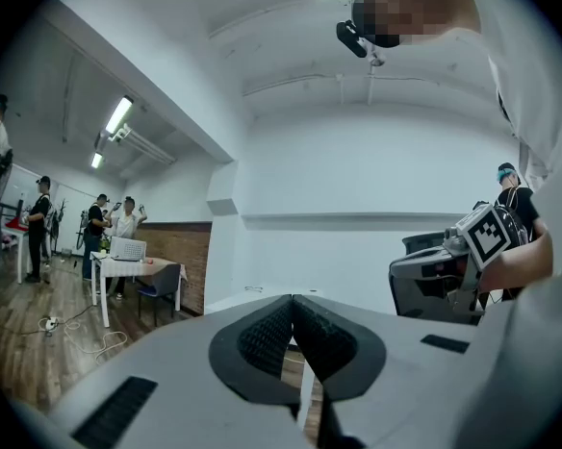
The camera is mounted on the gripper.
Operator: Estimate the camera's range to pixel [387, 228]. (in m)
Robot: about 1.28 m
Operator: In this image, is pixel [254, 247] over 0.8 m away from the camera? Reply YES or NO.
Robot: YES
Operator: Roughly how far is pixel [199, 233] from pixel [301, 98] in the actual scene in m?
Robot: about 2.52 m
Operator: What's the length of the vector from pixel [387, 228] to pixel [391, 174] in m?
Robot: about 0.57 m
Operator: whats closer to the camera pixel [391, 174] or pixel [301, 98]
Robot: pixel [391, 174]
Operator: Quick one: depth of pixel [256, 211] in m?
Robot: about 1.65 m
Operator: What is the depth value of pixel [199, 233] in m?
Robot: about 2.13 m
Operator: Find the distance between pixel [399, 113] and the camera. (in m)
Robot: about 1.30 m
